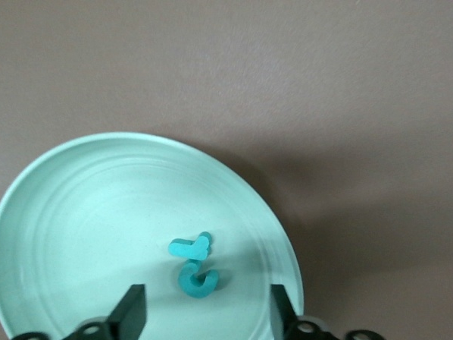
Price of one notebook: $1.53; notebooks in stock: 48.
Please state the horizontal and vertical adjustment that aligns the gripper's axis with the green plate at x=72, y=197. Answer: left: 87 mm and up: 52 mm
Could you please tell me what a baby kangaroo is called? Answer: A joey
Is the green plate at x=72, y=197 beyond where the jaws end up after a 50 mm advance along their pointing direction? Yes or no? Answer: no
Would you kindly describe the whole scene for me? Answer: A round, pale mint-green dish sits on a plain greyish-brown surface, with a couple of small, curvy teal shapes on it. Two dark gripper fingers reach in from the bottom edge of the photo, and a soft shadow falls to the right of the dish.
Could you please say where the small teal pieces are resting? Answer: The small teal pieces are on the plate.
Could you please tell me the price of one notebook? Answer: One notebook costs $1.53.
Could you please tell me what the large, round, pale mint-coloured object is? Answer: A plate
